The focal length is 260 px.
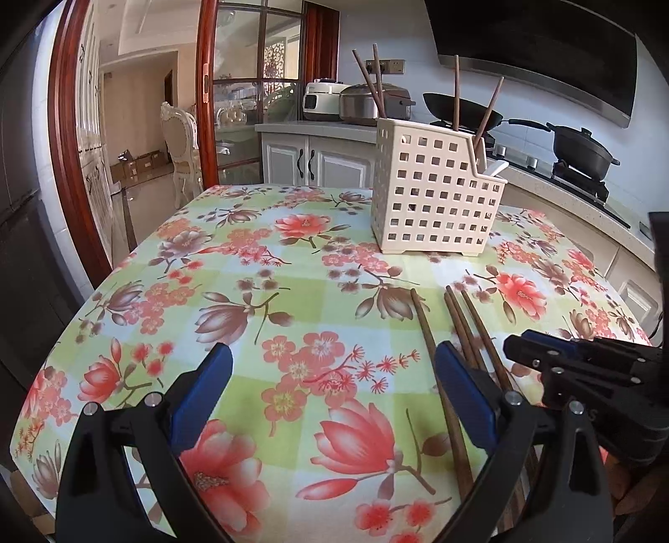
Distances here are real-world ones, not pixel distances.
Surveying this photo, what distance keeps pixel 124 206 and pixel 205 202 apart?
3.351 meters

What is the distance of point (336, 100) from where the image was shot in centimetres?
110.3

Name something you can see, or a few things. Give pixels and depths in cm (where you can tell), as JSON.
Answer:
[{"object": "kitchen counter", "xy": [556, 196]}, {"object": "flowered tablecloth", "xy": [234, 267], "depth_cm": 26.4}, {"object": "black pot", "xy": [583, 153]}]

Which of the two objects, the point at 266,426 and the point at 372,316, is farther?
the point at 372,316

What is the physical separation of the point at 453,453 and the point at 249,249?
0.284m

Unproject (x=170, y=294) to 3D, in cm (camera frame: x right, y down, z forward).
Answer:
(-16.5, 2.0, 22.4)

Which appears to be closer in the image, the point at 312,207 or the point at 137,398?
the point at 137,398

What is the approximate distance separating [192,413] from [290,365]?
0.106 m

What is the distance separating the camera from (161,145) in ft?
13.469

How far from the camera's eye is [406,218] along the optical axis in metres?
0.266

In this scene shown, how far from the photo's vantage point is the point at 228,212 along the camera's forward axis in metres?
0.385

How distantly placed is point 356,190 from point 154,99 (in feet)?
19.545

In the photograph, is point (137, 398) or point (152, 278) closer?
point (137, 398)

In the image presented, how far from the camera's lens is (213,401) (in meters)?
0.089

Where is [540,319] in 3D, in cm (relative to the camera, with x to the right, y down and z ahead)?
(22.2, 4.9, 20.9)

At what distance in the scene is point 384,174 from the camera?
257mm

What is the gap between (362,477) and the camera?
0.364 ft

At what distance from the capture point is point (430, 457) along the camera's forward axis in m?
0.118
